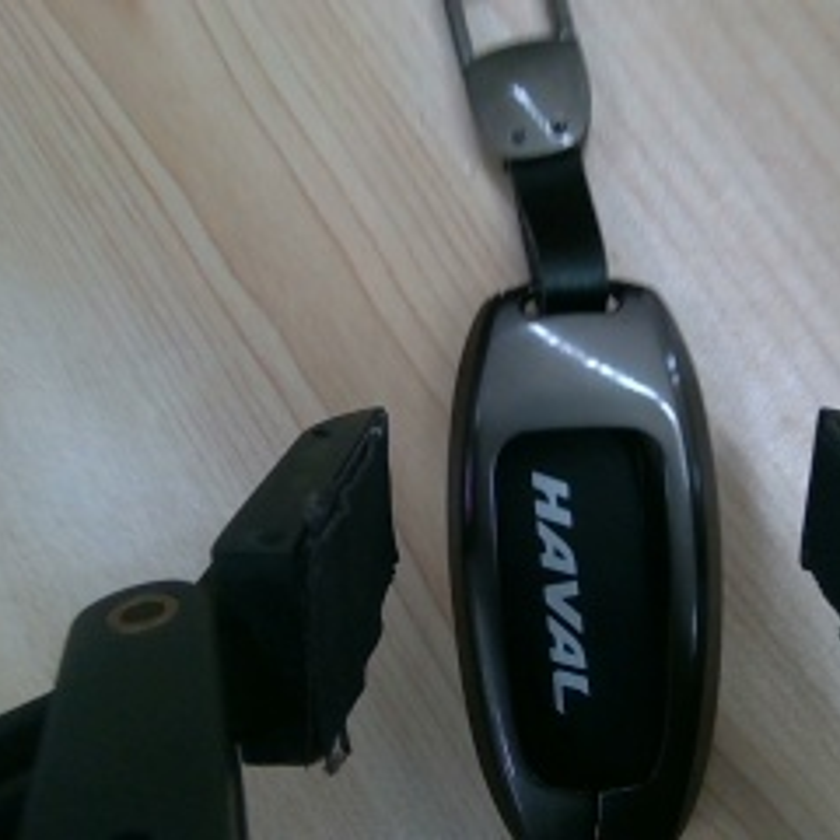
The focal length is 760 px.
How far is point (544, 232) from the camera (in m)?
0.121
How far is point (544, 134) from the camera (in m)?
0.126
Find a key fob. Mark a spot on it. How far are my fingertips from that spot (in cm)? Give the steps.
Where the fingertips would meet: pixel (594, 463), depth: about 11.2 cm
Key fob: pixel (582, 537), depth: about 11.3 cm
Ahead = object depth - fingertip depth = 11.3 - 11.2 = 0.1 cm
Right of the fingertips: about -0.2 cm
Down from the fingertips: about 1.1 cm
Straight-line distance = sqrt(ahead^2 + right^2 + down^2) = sqrt(0.1^2 + (-0.2)^2 + 1.1^2) = 1.1 cm
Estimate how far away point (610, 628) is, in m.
0.112
